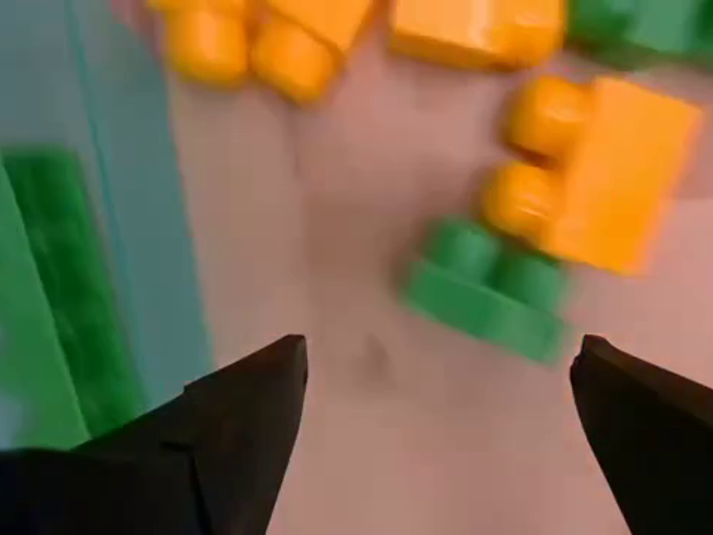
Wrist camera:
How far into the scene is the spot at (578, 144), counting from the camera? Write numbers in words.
Seventeen centimetres.
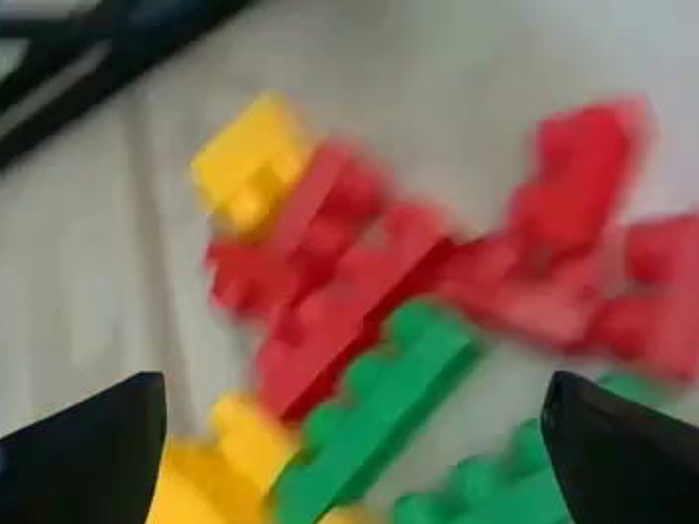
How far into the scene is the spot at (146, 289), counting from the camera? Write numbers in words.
Forty centimetres.
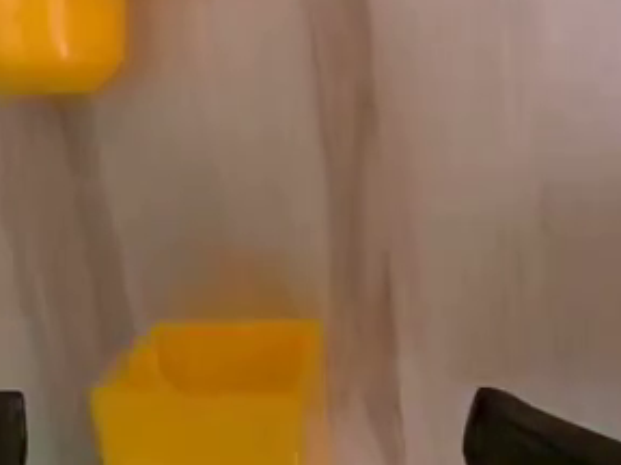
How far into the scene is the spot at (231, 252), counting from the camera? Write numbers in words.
Thirteen centimetres.
